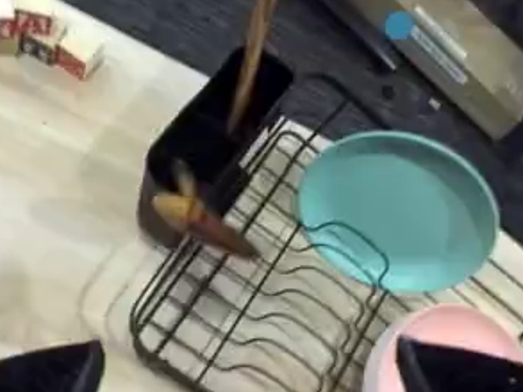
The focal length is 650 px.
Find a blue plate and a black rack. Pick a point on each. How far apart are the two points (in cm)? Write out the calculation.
Blue plate: pixel (397, 196), depth ≈ 57.7 cm
Black rack: pixel (257, 328), depth ≈ 59.5 cm
Difference across the image ≈ 17.0 cm
Depth difference = 59.5 − 57.7 = 1.8 cm
Distance = √(difference across the image² + depth difference²) = √(17.0² + 1.8²) = 17.1 cm
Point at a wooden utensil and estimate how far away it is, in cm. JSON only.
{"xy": [182, 207], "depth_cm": 36.6}
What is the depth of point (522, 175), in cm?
194.7
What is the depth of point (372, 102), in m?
1.816
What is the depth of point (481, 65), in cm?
184.4
